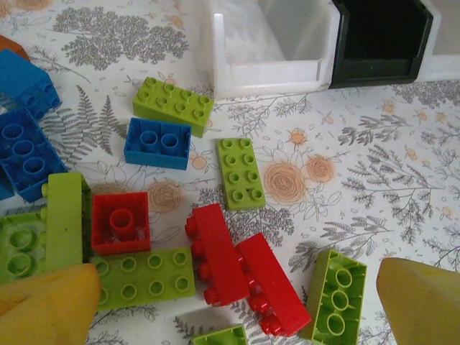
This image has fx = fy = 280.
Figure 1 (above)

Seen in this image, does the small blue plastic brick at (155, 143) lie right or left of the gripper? left
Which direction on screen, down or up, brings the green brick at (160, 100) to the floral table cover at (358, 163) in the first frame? down
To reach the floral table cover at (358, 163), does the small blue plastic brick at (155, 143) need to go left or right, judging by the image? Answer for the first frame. right
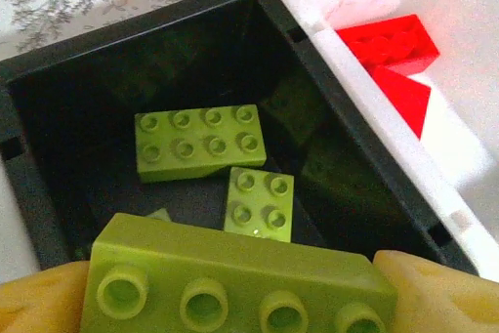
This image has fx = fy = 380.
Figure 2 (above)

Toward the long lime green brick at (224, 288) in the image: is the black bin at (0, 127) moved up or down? down
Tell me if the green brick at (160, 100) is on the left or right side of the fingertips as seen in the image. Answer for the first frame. left
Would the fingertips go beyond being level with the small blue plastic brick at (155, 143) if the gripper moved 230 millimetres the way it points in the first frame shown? yes
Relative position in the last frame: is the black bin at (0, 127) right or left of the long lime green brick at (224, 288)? left
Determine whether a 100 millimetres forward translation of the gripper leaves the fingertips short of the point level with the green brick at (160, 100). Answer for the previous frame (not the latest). yes
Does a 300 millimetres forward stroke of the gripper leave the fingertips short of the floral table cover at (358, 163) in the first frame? no
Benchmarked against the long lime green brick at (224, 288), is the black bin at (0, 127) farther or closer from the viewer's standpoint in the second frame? farther
